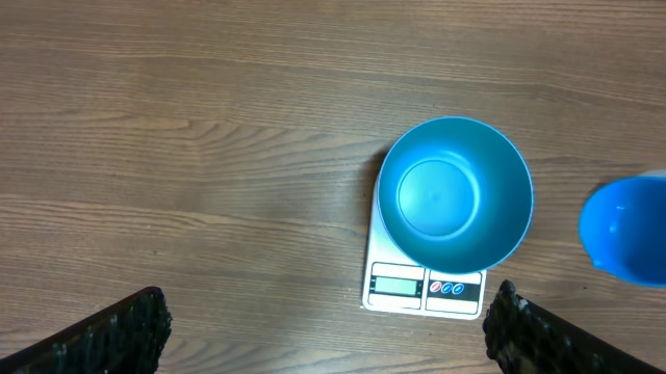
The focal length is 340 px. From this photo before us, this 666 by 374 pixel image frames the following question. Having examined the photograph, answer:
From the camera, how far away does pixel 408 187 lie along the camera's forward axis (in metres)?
0.416

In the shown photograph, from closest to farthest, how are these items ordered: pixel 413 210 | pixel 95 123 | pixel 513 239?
pixel 513 239 → pixel 413 210 → pixel 95 123

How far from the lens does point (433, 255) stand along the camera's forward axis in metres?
0.386

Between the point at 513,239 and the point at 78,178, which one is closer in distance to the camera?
the point at 513,239

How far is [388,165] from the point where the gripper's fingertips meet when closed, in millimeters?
296

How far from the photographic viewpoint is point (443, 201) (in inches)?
16.43

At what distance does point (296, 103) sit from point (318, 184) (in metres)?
0.115

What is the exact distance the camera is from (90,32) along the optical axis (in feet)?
1.496

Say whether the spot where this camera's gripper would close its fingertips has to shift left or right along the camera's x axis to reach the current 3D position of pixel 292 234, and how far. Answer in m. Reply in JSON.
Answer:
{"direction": "left", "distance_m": 0.053}

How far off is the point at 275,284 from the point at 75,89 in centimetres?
37.1

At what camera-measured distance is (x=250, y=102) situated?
1.500ft

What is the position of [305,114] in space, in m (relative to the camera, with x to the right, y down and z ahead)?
(-0.039, -0.099, 0.459)

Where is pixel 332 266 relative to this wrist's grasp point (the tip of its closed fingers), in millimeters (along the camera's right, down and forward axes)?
(-1, 69, 345)

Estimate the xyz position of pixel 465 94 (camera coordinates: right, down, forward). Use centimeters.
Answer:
(18.5, -13.2, 47.4)

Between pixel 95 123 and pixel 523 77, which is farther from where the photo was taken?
pixel 523 77

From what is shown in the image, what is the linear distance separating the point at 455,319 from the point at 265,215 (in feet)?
0.930

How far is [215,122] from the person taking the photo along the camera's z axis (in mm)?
452

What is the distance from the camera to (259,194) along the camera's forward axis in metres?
0.445

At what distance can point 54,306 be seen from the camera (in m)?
0.419

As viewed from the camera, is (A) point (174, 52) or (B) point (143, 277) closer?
(B) point (143, 277)

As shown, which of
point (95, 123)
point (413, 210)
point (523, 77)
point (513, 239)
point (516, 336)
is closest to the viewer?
point (516, 336)

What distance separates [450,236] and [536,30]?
33.8cm

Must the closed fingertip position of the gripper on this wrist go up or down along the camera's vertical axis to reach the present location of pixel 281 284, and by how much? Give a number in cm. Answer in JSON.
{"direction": "down", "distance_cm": 9.1}

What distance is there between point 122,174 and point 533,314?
486mm

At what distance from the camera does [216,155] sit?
44.7 cm

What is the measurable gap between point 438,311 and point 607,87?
0.405 meters

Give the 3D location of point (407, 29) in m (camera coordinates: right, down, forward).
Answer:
(0.104, -0.225, 0.479)
